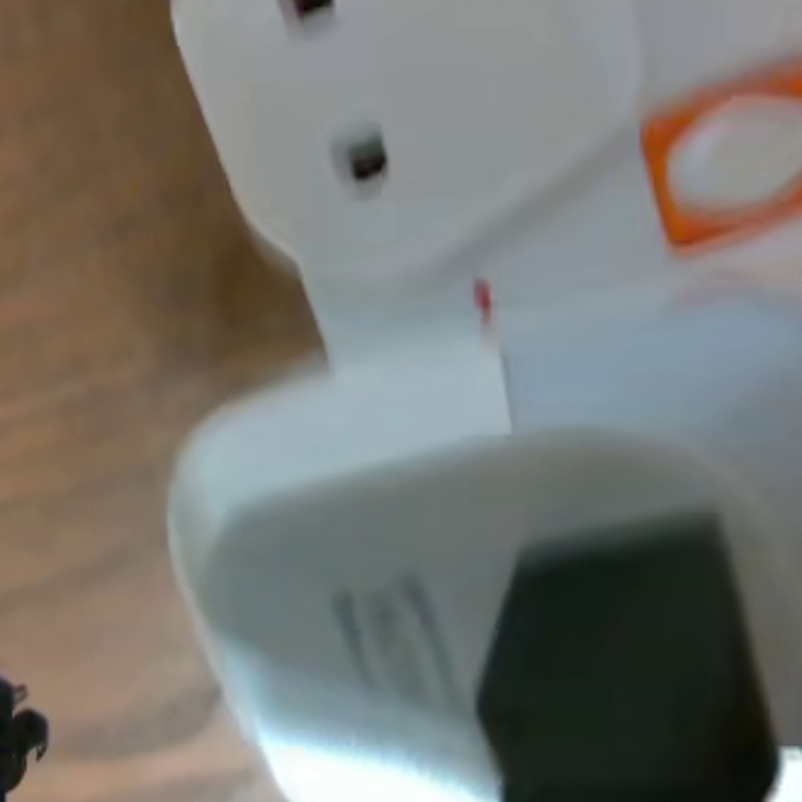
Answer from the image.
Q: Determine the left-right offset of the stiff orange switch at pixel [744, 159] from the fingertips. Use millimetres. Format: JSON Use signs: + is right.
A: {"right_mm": 40}
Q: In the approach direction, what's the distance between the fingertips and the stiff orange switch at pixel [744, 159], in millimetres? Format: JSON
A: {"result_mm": 17}
